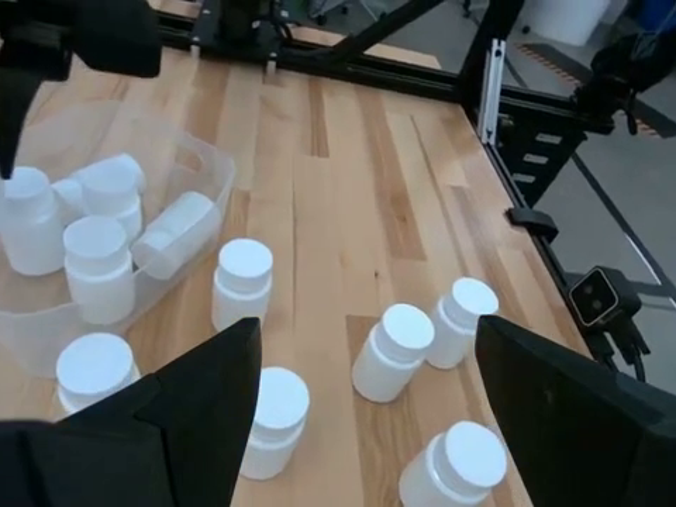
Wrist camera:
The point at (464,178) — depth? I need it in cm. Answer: 58.5 cm
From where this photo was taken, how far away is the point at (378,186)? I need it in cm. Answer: 52.4 cm
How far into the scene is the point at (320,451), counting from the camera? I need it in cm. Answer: 29.5 cm
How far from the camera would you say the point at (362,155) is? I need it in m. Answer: 0.565 m
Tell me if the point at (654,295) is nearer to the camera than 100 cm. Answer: nope
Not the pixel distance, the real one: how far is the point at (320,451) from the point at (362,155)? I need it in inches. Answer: 14.6 in
